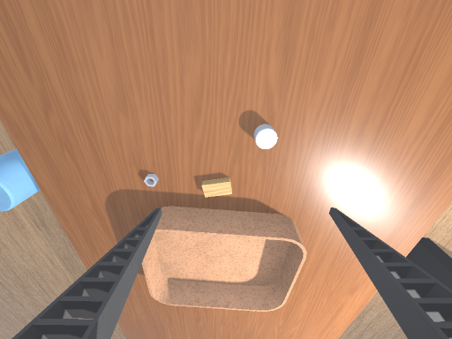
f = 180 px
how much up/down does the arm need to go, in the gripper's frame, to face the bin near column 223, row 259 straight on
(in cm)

29.8 centimetres down.

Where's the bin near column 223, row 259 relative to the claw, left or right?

Left.

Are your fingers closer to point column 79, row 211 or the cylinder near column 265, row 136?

The cylinder near column 265, row 136.

